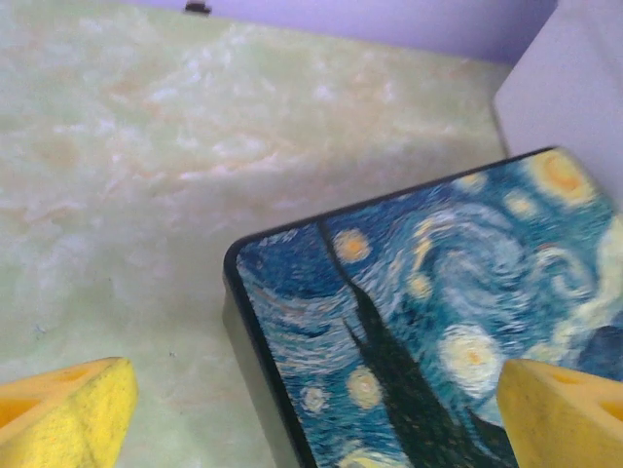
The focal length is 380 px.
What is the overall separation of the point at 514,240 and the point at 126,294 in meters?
0.227

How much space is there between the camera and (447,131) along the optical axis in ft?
1.210

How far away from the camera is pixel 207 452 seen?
0.202m

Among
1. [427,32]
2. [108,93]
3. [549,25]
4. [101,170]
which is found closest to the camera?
[101,170]

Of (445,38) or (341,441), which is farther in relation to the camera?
(445,38)

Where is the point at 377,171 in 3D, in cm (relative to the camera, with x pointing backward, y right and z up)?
(-32.3, 5.5, 5.3)

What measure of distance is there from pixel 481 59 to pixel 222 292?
0.403 metres

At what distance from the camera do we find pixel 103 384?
81 mm

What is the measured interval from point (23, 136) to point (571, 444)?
32.9 cm

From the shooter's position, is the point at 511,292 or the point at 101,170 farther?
the point at 101,170

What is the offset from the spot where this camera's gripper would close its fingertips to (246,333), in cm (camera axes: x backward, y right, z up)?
(-6.2, -2.8, -1.1)

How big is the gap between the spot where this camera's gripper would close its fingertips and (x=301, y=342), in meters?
0.063

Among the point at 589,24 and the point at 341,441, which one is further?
the point at 589,24

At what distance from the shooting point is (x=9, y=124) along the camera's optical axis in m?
0.262

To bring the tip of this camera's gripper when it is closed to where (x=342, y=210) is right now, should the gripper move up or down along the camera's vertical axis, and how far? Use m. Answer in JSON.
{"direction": "up", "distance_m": 0.042}

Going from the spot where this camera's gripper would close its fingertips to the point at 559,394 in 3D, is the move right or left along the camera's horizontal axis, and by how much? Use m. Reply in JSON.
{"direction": "right", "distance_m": 0.046}

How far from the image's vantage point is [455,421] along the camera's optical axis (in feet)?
0.511

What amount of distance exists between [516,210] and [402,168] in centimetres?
12.7

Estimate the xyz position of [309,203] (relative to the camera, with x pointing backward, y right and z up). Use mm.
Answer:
(-292, -2, 23)

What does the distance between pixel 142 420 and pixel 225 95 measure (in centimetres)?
24.8

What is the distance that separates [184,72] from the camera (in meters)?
0.323

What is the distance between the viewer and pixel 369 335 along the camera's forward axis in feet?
0.540

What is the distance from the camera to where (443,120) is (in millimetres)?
375

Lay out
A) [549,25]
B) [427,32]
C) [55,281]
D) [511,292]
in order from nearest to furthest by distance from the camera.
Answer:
1. [511,292]
2. [55,281]
3. [549,25]
4. [427,32]

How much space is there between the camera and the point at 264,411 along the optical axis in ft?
0.706

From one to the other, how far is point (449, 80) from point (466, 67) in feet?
0.130

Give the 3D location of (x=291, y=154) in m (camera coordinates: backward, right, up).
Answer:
(-0.310, -0.016, 0.064)
